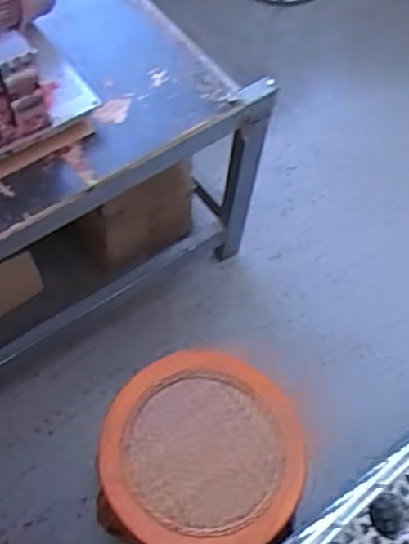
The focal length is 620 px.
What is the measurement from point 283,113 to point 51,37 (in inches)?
31.01

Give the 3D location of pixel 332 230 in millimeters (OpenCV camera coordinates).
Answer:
(334, -108, 1643)

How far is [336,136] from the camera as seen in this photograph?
1.758 meters

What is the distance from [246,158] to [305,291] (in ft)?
1.550

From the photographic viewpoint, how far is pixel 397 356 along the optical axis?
4.893 ft

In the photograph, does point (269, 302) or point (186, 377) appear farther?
point (269, 302)

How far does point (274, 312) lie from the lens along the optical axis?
1.480 meters

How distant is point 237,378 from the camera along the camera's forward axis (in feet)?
3.326

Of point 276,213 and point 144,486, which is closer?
point 144,486

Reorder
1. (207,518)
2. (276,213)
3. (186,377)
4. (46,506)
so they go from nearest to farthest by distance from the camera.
(207,518), (186,377), (46,506), (276,213)

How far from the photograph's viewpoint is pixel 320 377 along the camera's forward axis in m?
1.431

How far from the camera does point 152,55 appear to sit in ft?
3.637

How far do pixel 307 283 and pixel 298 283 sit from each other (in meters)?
0.025

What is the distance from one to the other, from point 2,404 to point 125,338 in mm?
302

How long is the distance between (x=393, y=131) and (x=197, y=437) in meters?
1.206

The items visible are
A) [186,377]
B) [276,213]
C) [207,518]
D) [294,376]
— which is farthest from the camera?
[276,213]

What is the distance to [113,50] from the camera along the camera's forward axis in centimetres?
112.6

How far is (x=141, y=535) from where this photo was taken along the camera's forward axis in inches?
35.21

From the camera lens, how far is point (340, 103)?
1799 mm

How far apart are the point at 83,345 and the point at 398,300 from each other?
0.786 m

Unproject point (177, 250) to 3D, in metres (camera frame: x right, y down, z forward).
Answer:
(-0.060, -0.048, 1.377)

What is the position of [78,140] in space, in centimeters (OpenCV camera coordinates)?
(-20.6, -21.6, 100.3)

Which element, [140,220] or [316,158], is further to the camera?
[316,158]
